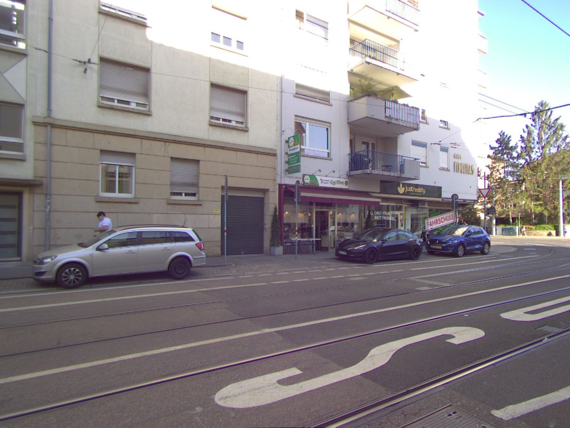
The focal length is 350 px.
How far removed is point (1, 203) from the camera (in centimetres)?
1163

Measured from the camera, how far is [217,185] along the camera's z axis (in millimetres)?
15106

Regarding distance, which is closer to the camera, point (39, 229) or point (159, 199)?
point (39, 229)

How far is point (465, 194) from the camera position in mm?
25448

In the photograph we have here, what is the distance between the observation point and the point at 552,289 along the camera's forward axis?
25.8ft

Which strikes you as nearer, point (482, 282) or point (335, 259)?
point (482, 282)

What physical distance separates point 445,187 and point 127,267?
21.3m

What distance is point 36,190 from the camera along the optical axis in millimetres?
11740

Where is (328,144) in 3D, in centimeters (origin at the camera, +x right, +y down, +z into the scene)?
(231, -355, 1854)

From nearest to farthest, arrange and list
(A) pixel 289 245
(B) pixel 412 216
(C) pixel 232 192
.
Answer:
(C) pixel 232 192 < (A) pixel 289 245 < (B) pixel 412 216

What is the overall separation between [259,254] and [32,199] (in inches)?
329

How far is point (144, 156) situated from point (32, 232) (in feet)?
14.4

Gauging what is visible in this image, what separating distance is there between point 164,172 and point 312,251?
7462mm

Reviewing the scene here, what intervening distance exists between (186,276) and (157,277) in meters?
0.80

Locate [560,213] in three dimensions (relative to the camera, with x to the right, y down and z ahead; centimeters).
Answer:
(4216, -3, 5294)

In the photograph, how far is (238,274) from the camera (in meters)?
10.9

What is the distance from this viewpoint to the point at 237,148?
1556 cm

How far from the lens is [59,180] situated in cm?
1208

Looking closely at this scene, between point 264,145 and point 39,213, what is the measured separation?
9.07 m

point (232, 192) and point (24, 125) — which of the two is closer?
point (24, 125)

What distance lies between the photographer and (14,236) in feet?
38.7

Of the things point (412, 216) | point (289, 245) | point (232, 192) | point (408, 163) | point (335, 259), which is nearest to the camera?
point (335, 259)

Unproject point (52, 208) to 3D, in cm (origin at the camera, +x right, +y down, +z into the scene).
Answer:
(-781, -16, 1195)
